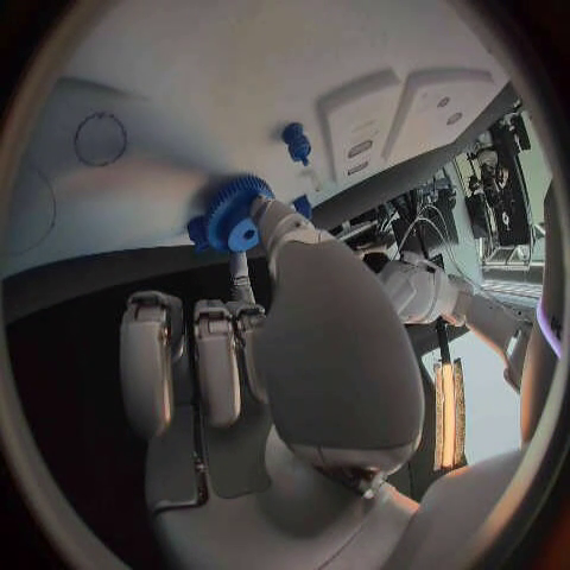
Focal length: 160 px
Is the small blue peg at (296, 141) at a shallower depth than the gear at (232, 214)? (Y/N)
Y
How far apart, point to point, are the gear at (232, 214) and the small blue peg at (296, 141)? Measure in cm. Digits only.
7.4
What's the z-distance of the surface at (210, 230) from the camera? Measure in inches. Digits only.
4.7
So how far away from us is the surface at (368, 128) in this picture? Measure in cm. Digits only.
8.7
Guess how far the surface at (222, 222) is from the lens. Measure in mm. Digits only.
130
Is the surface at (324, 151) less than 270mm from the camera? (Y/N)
Y
